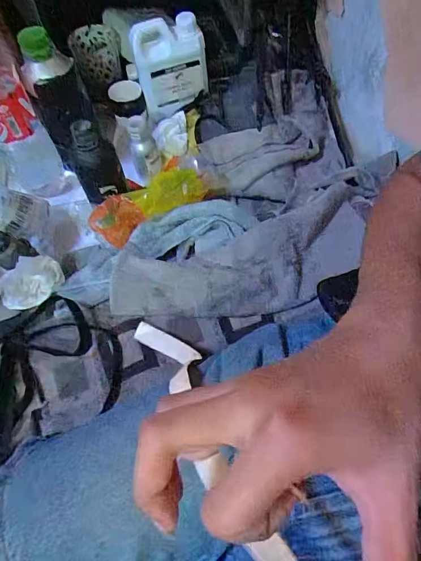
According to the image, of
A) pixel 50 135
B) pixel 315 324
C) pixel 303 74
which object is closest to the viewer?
pixel 315 324

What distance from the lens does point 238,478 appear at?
6.43 inches

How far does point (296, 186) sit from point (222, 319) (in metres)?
0.24

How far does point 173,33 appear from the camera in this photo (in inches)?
26.46

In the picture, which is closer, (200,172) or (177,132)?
(200,172)

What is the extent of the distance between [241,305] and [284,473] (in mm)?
368

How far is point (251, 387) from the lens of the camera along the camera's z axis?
183 mm

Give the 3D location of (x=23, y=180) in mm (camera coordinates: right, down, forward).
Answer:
(-335, -179, 731)

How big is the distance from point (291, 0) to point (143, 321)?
67.5 cm

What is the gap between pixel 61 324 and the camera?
53.9 cm

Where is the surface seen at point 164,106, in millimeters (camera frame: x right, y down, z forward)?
(-86, -331, 774)

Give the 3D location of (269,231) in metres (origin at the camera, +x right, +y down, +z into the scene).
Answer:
(0.077, -0.065, 0.535)

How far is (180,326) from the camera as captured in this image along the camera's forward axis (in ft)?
1.72

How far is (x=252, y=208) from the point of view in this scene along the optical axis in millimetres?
653

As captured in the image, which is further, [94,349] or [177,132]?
[177,132]

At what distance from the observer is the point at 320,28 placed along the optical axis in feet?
2.42

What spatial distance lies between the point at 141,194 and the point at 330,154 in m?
0.34

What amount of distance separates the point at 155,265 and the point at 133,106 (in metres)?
0.41

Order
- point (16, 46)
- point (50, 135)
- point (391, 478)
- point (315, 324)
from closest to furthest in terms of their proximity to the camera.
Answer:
point (391, 478) → point (315, 324) → point (16, 46) → point (50, 135)

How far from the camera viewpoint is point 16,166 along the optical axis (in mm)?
708

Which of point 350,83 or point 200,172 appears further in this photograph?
point 350,83

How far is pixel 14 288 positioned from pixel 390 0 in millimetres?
627

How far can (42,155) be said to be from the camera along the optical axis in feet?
2.30
